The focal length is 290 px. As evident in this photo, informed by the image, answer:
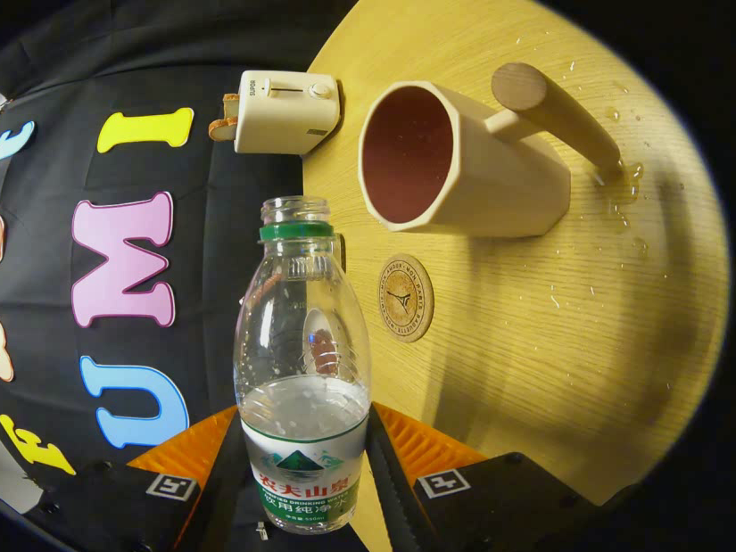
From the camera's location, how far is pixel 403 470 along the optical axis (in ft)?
0.259

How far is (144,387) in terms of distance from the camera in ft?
1.627

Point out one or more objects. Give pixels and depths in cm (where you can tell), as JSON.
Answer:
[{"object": "cup", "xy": [445, 162]}, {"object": "uncapped bottle", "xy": [302, 358], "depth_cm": 10.0}, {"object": "coaster", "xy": [406, 298], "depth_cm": 28.9}, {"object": "wet counter", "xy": [579, 332]}]

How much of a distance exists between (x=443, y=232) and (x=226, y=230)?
601 millimetres

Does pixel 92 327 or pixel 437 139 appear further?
pixel 92 327

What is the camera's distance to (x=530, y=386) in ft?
0.519

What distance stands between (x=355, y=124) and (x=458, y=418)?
442 millimetres

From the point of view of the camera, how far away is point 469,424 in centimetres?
19.9

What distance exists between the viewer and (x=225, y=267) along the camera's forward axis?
1.978 ft

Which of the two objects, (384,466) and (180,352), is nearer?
(384,466)

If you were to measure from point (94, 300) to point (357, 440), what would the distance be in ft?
2.360

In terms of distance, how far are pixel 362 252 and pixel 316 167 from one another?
0.959 feet

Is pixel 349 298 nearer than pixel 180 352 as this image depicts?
Yes

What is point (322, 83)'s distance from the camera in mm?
355

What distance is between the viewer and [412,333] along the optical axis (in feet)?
0.921

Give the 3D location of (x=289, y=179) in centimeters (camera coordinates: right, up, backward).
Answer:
(-18.7, 28.1, -68.0)

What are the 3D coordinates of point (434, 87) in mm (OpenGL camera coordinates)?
(30, 83, -89)

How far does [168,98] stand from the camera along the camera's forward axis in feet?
1.786
